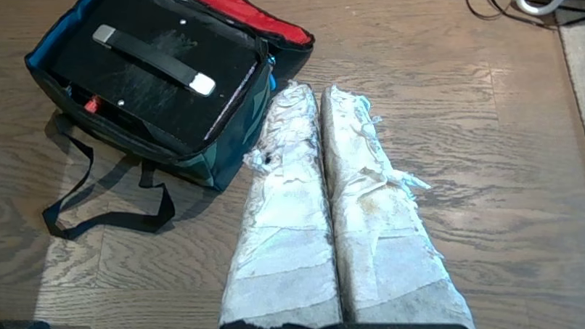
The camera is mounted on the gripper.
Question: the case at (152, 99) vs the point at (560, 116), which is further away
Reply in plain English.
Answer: The point at (560, 116) lies farther out.

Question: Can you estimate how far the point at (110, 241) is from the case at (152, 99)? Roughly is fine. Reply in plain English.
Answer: 0.23 meters or so.

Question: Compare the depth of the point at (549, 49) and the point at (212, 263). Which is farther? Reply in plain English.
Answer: The point at (549, 49) sits farther back.

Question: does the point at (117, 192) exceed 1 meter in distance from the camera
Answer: no

